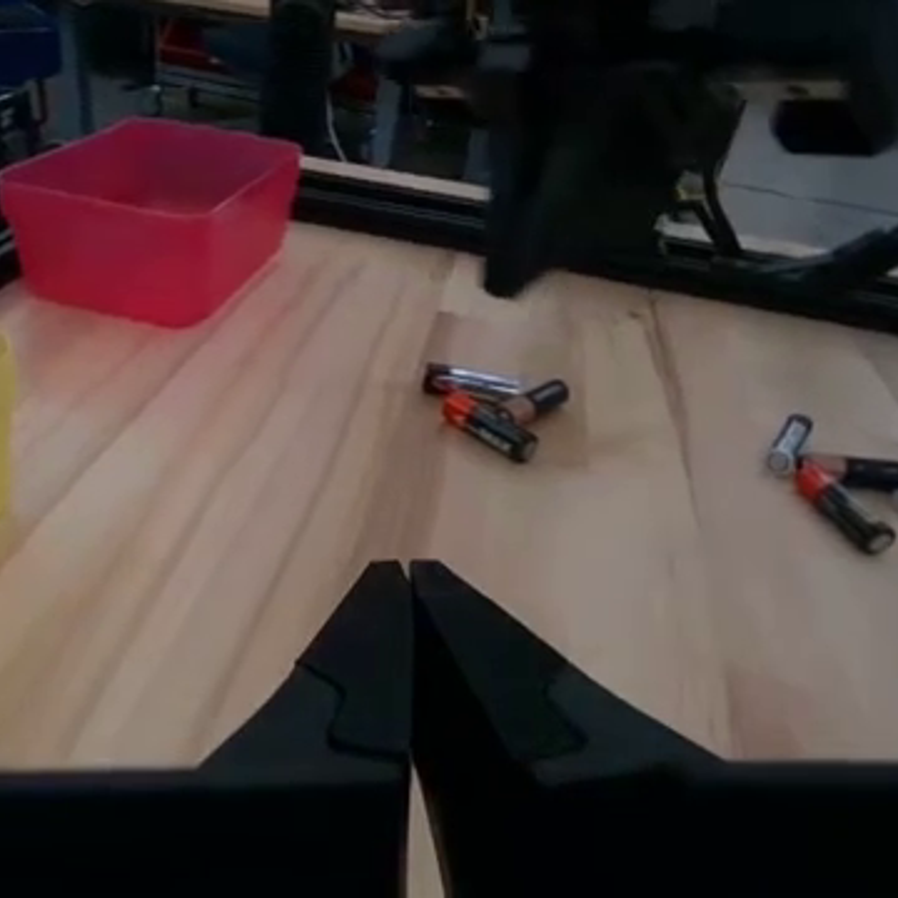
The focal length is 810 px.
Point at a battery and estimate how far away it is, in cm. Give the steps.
Pixel: (869, 535)
Endpoints: (799, 471), (885, 547)
Size in pixels = sqrt((885 - 799)^2 + (547 - 471)^2) = 115 px
Real size ≈ 5.0 cm
Depth = focal length * real size / size in pixels = 810 * 5.0 / 115 = 35.2 cm
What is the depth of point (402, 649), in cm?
7.7
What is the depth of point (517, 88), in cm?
27.9
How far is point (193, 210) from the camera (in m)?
0.583
